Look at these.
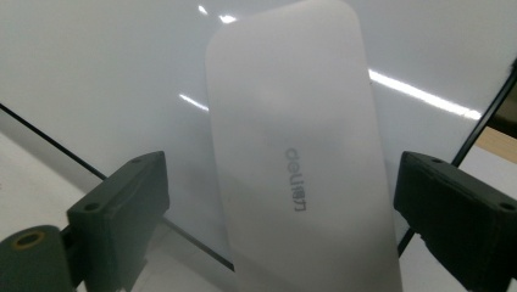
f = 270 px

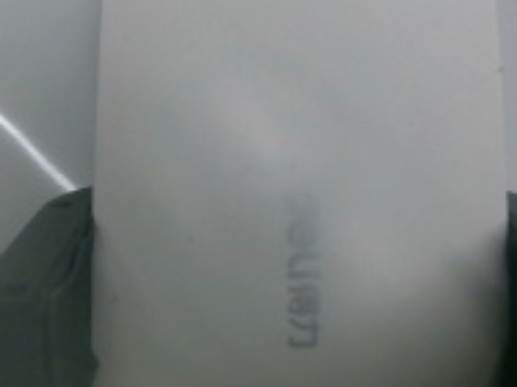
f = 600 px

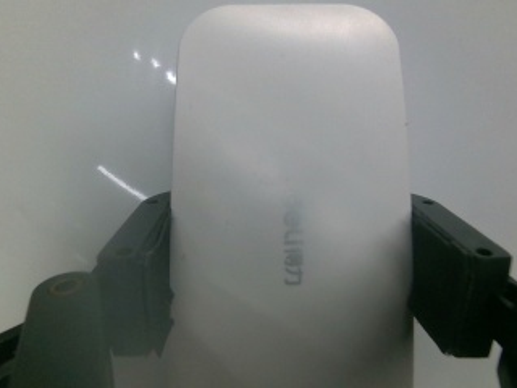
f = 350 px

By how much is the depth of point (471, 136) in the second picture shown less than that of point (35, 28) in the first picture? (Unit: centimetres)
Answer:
7.4 centimeters
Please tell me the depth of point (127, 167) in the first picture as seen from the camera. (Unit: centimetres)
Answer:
8.3 centimeters
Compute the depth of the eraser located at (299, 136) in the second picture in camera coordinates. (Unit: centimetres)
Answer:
8.6 centimeters
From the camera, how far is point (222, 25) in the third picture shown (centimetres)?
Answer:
9.3 centimeters
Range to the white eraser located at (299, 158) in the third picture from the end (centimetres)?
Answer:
11.9 centimeters
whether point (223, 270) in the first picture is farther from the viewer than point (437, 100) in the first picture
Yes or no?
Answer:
Yes
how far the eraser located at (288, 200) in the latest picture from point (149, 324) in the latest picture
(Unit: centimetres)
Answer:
4.1 centimeters
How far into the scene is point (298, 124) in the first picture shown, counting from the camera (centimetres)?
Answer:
12.0 centimeters
